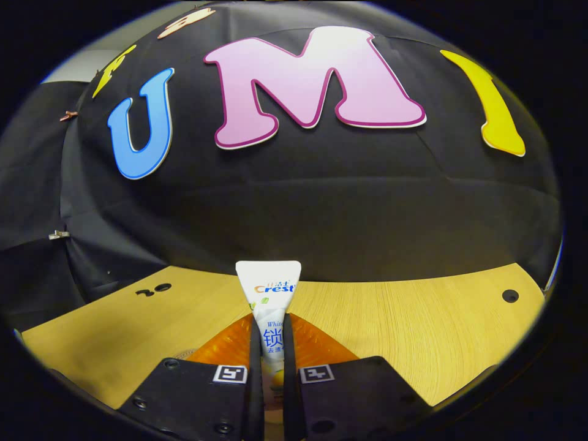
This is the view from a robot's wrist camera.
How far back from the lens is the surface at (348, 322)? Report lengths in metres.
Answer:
About 0.267m.
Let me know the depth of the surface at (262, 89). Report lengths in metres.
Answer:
About 0.255m.
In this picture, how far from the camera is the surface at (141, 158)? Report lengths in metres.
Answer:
About 0.356m.
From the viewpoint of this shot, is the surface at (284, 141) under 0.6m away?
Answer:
Yes.
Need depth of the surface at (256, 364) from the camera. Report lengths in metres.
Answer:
About 0.069m.
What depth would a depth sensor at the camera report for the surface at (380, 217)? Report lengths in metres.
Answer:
About 0.308m.
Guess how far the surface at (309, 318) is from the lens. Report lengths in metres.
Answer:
About 0.295m.
